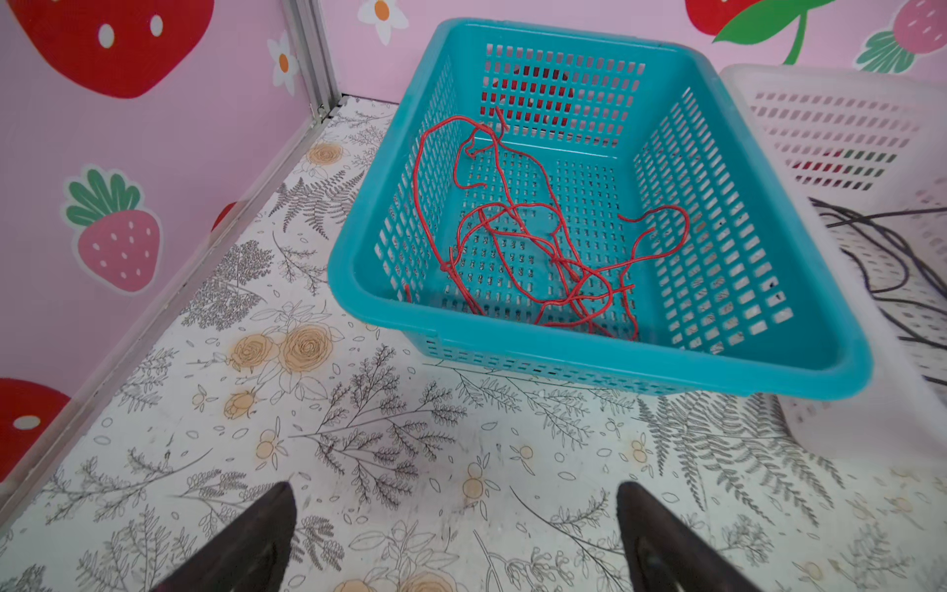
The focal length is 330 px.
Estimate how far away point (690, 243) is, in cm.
26.2
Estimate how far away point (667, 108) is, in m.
0.337
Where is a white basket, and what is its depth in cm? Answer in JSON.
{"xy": [826, 120], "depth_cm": 32.8}
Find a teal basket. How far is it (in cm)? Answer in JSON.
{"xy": [619, 109], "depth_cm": 36.7}
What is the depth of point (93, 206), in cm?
25.5
